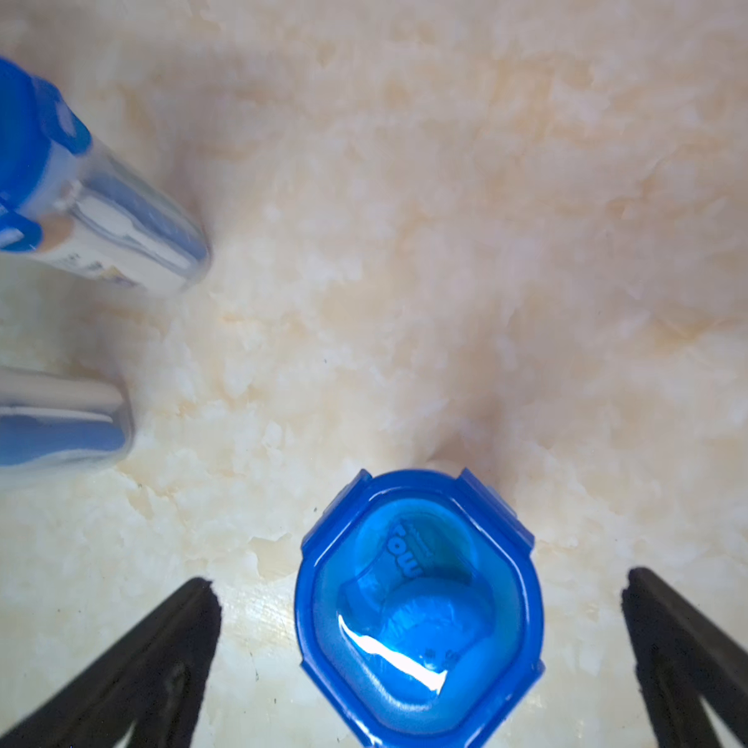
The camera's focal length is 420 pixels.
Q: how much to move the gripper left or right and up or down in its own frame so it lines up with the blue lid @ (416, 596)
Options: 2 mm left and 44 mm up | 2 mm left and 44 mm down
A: 2 mm left and 44 mm down
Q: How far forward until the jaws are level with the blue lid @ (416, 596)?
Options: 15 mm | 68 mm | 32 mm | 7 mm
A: 32 mm
